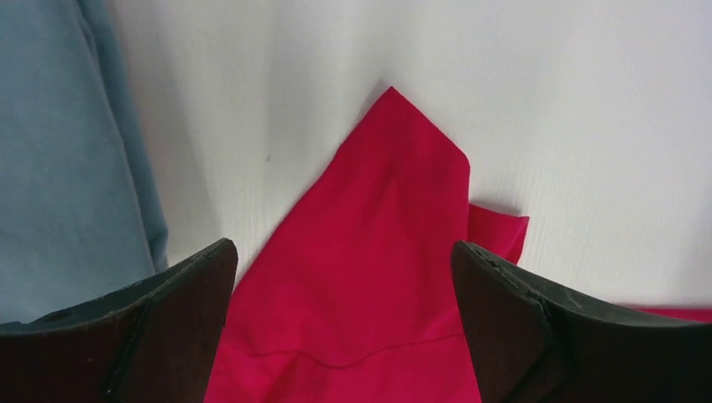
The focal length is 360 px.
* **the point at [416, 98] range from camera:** 20 cm
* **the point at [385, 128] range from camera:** 20 cm
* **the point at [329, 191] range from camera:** 21 cm
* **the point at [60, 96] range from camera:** 13 cm
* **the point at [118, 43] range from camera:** 17 cm
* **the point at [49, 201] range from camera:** 14 cm
